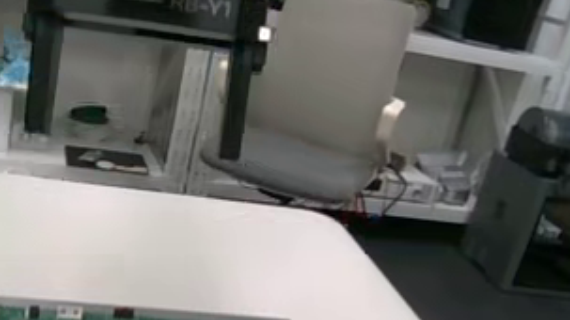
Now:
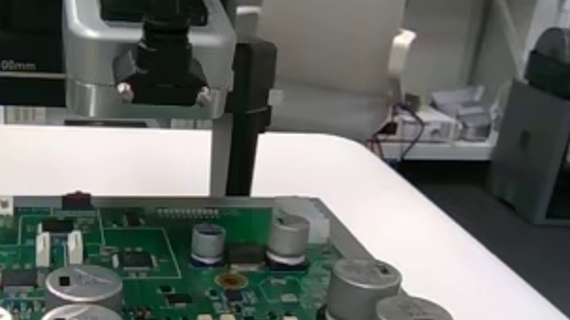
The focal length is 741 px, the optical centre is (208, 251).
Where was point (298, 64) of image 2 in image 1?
[293, 119]
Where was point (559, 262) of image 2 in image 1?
out of view
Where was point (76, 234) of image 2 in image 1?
out of view
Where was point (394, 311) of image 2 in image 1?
out of view
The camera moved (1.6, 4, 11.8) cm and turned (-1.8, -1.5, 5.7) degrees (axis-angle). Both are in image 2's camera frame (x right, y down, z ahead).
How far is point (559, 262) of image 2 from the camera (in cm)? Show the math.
In image 1: out of view, so can't triangulate
Depth by eye ~ 241.1 cm
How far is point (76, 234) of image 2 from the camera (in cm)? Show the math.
In image 1: out of view, so can't triangulate
Depth by eye ~ 23.0 cm
